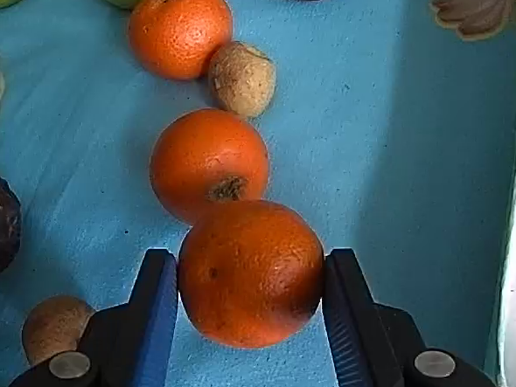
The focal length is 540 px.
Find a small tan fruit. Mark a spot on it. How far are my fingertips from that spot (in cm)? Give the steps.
Where the fingertips would meet: pixel (248, 275), depth ≈ 12.9 cm
Small tan fruit: pixel (239, 72), depth ≈ 17.8 cm
Forward = object depth − fingertip depth = 17.8 − 12.9 = 4.9 cm
Right of the fingertips ≈ -0.3 cm
Down from the fingertips ≈ -5.5 cm
Straight-line distance = √(forward² + right² + down²) = √(4.9² + (-0.3)² + (-5.5)²) = 7.4 cm
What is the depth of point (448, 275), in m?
0.143
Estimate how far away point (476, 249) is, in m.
0.145
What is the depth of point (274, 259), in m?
0.114
